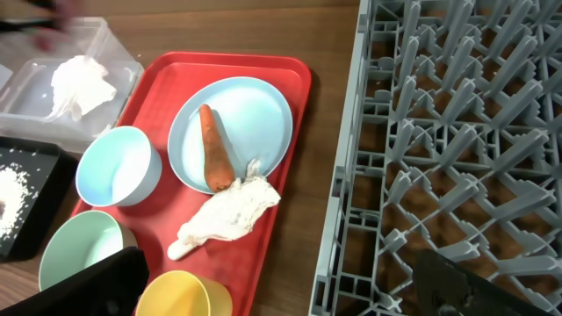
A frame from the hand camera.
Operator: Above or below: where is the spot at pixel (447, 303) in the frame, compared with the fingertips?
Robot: Below
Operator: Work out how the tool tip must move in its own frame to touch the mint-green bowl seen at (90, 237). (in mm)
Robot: left by 257, down by 188 and forward by 231
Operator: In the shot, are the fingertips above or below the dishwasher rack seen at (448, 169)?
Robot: Below
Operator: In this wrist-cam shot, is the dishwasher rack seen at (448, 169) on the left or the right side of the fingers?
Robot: right
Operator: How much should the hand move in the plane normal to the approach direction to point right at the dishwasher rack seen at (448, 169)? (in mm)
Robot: right by 190 and down by 74
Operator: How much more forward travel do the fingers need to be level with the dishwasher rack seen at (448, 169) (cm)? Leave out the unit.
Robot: 21.4
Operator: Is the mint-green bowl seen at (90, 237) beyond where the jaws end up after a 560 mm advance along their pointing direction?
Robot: No
